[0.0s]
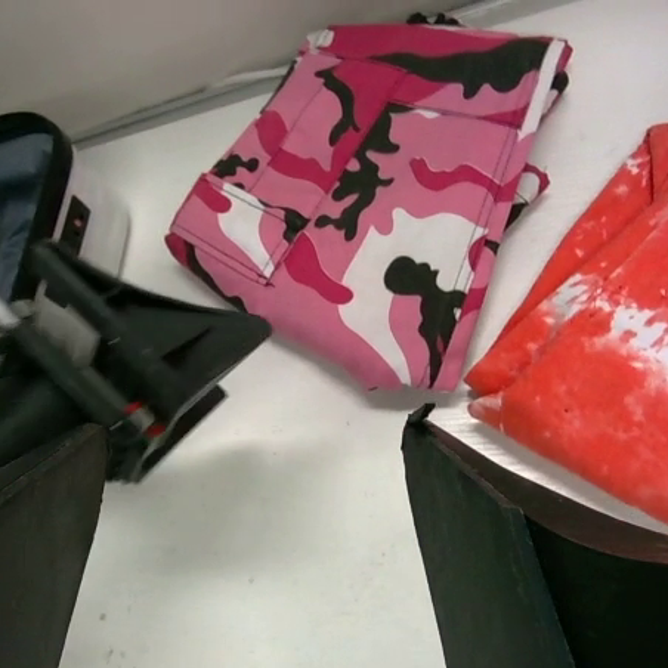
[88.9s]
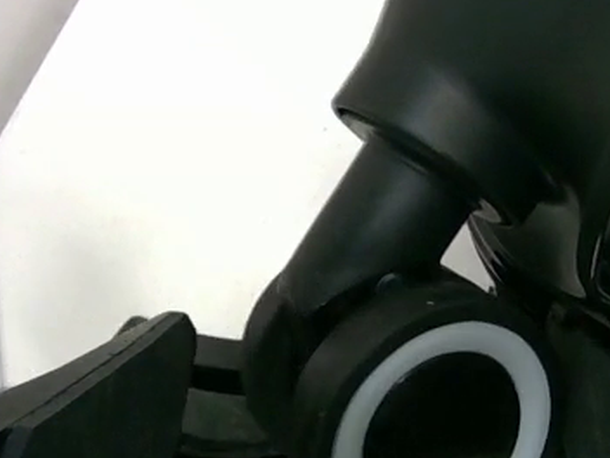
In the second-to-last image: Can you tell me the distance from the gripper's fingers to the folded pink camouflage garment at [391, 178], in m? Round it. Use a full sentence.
From the fingertips, the distance to the folded pink camouflage garment at [391, 178] comes to 0.35 metres.
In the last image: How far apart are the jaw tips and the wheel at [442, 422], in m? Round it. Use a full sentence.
Measured at the fingertips, my distance to the wheel at [442, 422] is 0.04 metres.
